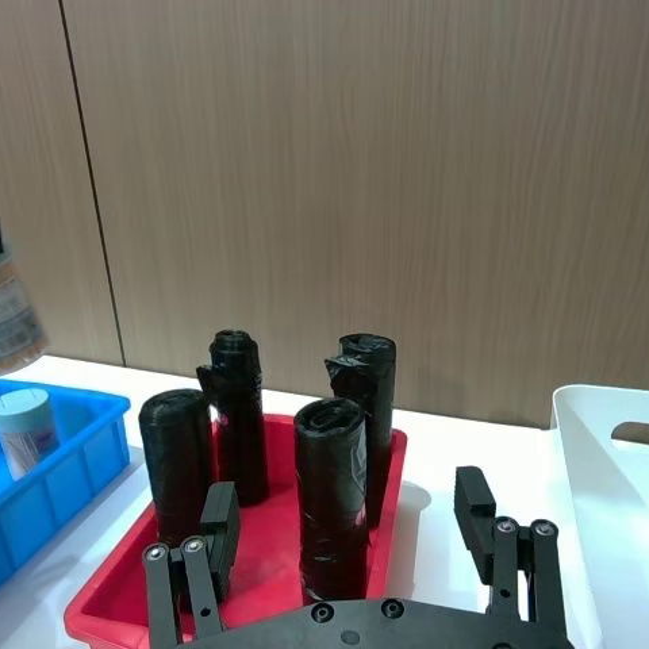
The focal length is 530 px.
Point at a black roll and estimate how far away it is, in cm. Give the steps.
Position in the image: (329, 426)
Edges: (299, 501), (363, 498)
Size in pixels = sqrt((363 - 299)^2 + (501 - 498)^2) = 64 px
Actual size: about 4.1 cm
Depth = focal length * actual size / size in pixels = 530 * 4.1 / 64 = 34.0 cm
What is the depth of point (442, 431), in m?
0.606
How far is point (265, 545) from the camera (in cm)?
44.1
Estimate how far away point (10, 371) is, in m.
0.305
